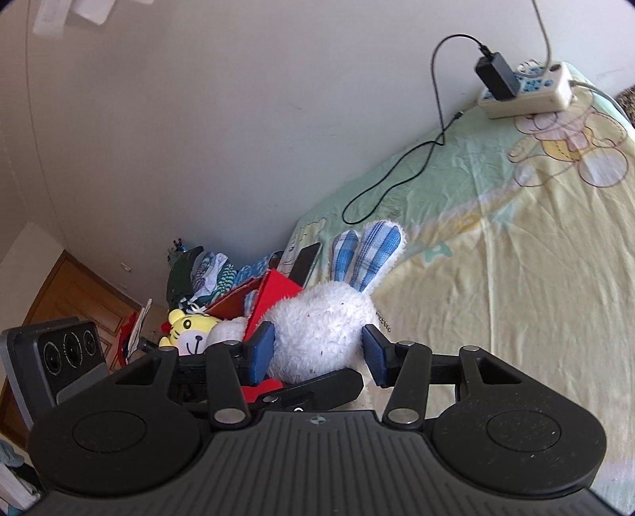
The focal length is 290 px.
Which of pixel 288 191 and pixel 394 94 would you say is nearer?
pixel 394 94

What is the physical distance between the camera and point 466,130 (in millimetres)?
433

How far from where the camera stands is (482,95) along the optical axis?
386 millimetres

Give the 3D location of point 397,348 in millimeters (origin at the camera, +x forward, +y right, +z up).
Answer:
(100, 28, -32)

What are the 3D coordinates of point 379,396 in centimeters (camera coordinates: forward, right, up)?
(28.1, 6.2, -14.5)

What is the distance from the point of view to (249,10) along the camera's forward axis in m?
0.411

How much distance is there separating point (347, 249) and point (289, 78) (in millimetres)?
504

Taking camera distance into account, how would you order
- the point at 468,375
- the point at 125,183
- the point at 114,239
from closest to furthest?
the point at 468,375, the point at 125,183, the point at 114,239

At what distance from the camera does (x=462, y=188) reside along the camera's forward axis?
371mm

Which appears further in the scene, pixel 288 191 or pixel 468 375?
pixel 288 191

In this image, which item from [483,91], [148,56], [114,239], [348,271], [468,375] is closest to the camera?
[468,375]

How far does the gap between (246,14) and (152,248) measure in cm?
123.3

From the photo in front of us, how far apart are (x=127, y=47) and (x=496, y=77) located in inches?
32.28

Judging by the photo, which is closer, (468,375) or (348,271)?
(468,375)

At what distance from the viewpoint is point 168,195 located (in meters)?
0.952

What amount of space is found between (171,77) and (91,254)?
1.942 m

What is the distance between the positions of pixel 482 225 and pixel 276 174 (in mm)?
571

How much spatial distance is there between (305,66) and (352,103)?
0.122m

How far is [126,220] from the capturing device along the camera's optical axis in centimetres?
119.4

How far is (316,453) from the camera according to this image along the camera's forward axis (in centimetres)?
4.6

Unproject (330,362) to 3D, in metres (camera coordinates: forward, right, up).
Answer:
(0.129, 0.005, -0.047)

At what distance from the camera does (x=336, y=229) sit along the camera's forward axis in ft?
2.023

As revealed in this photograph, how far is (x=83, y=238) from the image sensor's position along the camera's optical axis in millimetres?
1628
